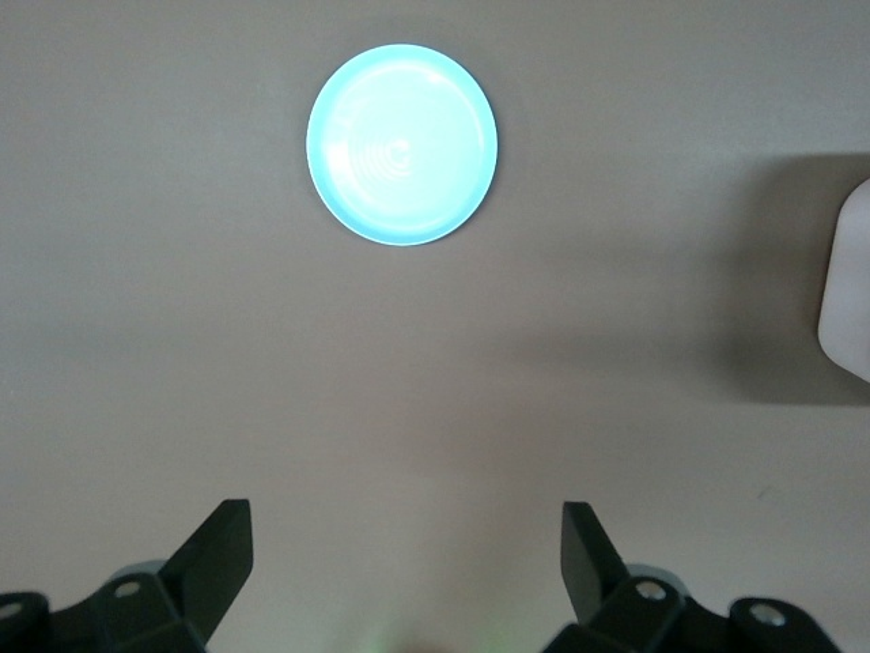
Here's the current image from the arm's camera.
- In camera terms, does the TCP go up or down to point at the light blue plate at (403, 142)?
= up
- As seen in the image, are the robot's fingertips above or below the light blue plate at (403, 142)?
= below
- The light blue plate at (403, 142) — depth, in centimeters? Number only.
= 52.1
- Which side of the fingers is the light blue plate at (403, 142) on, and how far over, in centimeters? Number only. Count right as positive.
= -2.6
